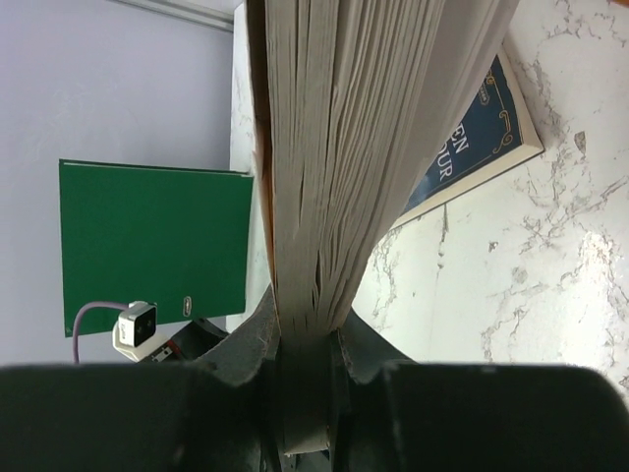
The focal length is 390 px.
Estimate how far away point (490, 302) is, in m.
0.325
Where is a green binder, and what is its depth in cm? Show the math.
Position in the image: (155, 235)
Opposite edges: (62, 248), (247, 248)
Apparent size = 247 - 62 = 185 px
Actual size: about 31.0 cm
Distance = focal length * actual size / apparent size = 390 * 31.0 / 185 = 65.4 cm
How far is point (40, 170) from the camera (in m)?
0.706
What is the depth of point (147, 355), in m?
0.454
